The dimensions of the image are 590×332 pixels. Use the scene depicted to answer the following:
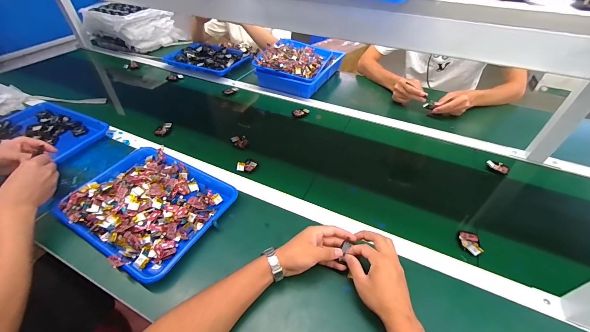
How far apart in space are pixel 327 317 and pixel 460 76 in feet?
3.297

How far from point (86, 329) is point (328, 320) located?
27.11 inches

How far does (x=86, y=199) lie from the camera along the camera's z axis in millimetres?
549

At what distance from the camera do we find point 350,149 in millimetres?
1353

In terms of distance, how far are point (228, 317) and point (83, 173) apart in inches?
22.11

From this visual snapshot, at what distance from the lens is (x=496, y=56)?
29.9 centimetres

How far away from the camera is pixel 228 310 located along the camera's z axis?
39.0cm

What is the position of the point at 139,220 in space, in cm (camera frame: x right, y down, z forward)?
(-31.3, 11.0, 52.5)

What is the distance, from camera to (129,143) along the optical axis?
0.746 metres

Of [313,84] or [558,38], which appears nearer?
[558,38]

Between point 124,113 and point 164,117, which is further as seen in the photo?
point 164,117

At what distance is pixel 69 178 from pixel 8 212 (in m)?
0.180

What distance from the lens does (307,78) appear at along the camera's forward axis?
911 mm

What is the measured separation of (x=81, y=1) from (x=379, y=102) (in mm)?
1353

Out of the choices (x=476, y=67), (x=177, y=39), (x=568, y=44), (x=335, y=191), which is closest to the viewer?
(x=568, y=44)

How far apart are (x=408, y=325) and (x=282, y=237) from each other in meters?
0.264

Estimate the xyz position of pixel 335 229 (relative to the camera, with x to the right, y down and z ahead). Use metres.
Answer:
(0.073, 0.114, 0.471)

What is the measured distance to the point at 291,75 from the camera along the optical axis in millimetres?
911

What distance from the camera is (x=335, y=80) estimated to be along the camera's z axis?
3.554 ft

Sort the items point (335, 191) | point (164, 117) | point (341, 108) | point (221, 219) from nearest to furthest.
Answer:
point (221, 219) < point (335, 191) < point (341, 108) < point (164, 117)

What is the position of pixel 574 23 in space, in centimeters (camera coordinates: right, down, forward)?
(26.6, -13.6, 24.9)

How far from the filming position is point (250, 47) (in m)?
1.174

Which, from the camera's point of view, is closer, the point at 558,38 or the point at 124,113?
the point at 558,38
